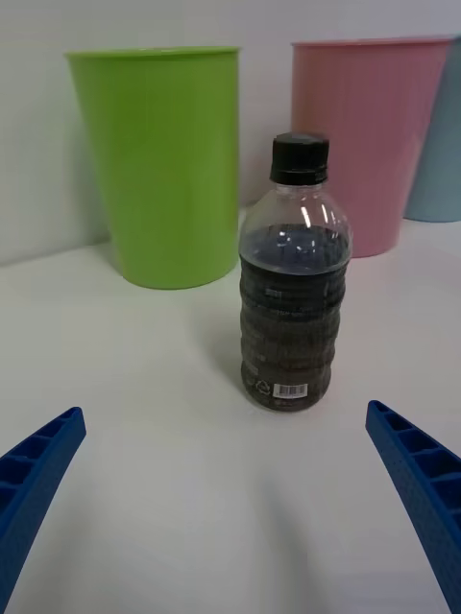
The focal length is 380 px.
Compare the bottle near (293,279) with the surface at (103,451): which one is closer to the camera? The bottle near (293,279).
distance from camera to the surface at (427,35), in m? Around 0.616 m.
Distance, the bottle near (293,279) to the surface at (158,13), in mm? Around 400 mm.
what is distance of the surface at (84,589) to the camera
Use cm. Around 18.8 cm.
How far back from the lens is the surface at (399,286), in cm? Around 40.8 cm.
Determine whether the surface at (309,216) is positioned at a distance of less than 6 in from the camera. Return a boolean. False
